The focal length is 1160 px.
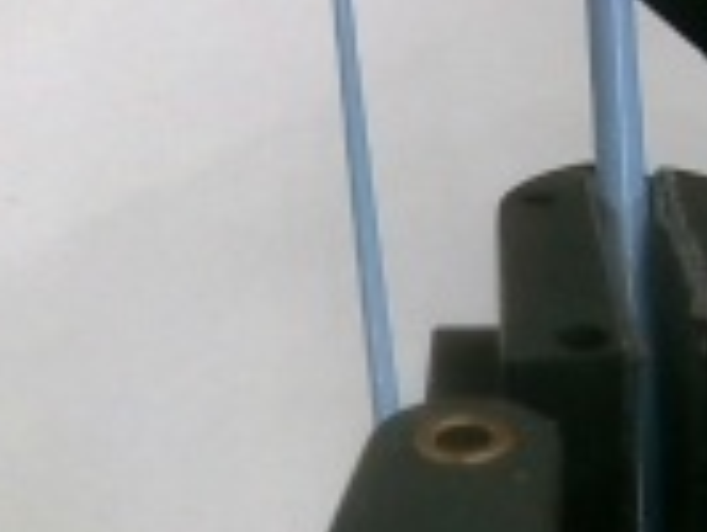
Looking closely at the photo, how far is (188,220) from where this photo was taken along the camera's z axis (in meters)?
0.375

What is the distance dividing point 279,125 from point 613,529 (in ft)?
1.103

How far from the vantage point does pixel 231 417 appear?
332 mm

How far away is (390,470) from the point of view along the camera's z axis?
0.252 ft

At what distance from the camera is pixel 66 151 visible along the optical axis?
377mm

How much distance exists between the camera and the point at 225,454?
323mm

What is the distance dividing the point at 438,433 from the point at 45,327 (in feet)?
0.875

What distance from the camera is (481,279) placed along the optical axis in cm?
39.7

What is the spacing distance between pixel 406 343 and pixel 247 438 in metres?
0.065

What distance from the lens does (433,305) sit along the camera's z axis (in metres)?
0.382

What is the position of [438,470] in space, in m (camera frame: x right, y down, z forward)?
(0.006, 0.014, 0.076)

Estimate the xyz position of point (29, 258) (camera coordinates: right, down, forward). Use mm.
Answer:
(-89, -1, 346)

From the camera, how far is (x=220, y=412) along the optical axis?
332mm

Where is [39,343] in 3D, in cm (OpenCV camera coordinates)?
(-8.2, 2.2, 32.9)

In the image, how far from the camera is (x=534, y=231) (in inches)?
4.26

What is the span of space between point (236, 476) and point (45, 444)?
0.160ft

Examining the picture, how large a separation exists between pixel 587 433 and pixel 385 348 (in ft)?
0.909

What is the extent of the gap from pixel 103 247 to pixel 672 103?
10.41 inches
